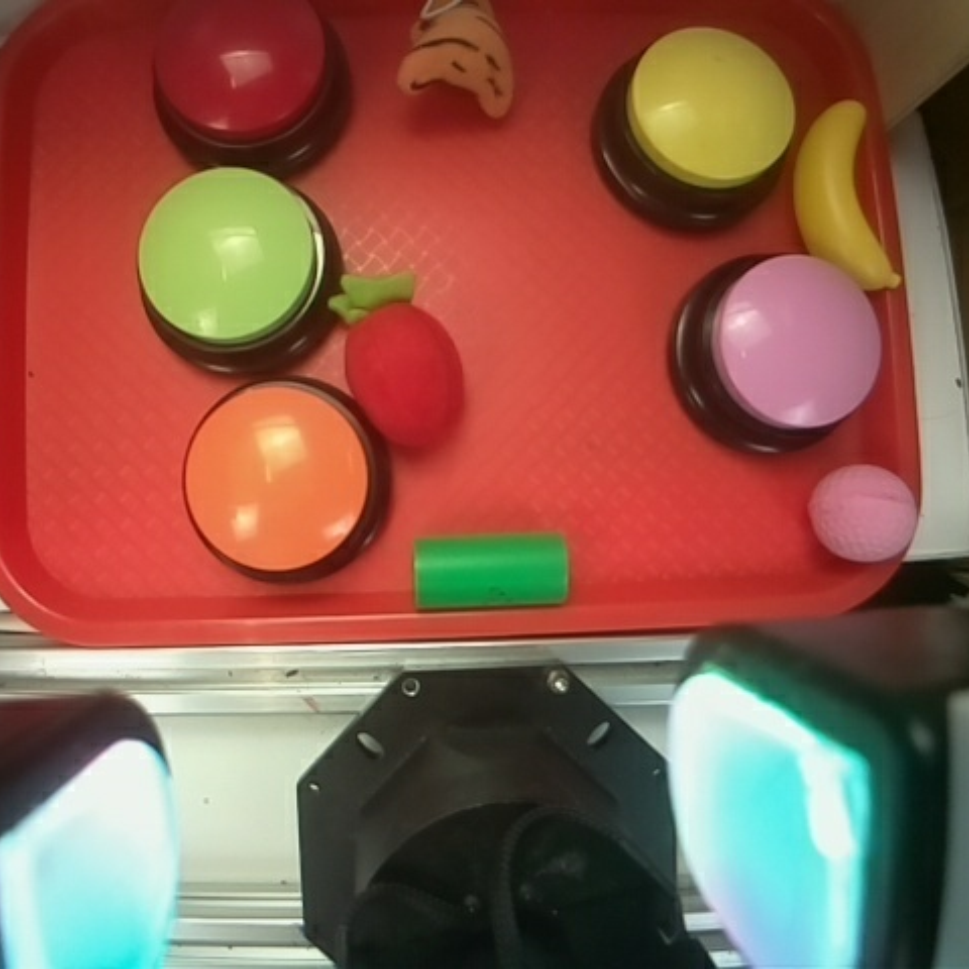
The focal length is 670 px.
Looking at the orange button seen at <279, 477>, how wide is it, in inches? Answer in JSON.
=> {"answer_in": 3.3}
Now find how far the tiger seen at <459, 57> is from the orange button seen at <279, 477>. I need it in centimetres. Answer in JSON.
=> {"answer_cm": 18.5}
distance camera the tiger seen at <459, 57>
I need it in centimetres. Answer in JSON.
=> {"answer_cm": 26.2}
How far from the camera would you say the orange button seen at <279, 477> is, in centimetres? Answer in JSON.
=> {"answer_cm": 26.3}
